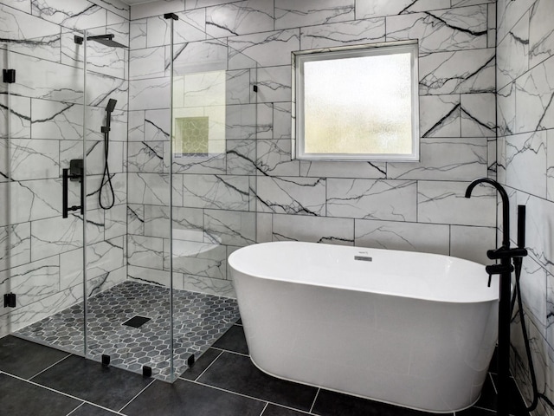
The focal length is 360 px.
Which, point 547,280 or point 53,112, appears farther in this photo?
point 53,112

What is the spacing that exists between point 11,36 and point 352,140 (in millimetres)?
2585

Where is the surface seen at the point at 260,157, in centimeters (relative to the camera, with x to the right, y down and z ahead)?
(-14, -44, 316)

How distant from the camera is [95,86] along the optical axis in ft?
7.87

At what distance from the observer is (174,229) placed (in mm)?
2137

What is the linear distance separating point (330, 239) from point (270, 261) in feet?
1.83

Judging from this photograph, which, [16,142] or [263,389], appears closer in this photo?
[263,389]

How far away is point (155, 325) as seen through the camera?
237 centimetres

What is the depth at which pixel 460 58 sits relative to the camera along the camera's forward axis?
258 cm

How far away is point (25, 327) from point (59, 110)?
5.19 feet

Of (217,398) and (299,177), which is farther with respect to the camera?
(299,177)

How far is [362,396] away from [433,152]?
1743mm

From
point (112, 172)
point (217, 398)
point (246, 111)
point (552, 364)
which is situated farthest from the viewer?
point (246, 111)

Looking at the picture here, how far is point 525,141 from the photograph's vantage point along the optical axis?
1938 mm

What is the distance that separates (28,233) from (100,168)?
0.80 metres

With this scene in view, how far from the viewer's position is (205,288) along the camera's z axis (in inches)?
102

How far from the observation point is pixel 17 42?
8.21 feet

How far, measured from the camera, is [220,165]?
2.65m

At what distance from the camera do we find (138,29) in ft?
7.39

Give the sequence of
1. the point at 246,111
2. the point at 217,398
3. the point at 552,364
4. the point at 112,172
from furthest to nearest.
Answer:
the point at 246,111, the point at 112,172, the point at 217,398, the point at 552,364

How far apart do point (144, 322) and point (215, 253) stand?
667 millimetres

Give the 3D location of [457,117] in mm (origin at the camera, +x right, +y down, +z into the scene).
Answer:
(1299, -651, 2607)

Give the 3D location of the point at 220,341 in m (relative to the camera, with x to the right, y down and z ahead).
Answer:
(-0.41, 0.95, 2.60)
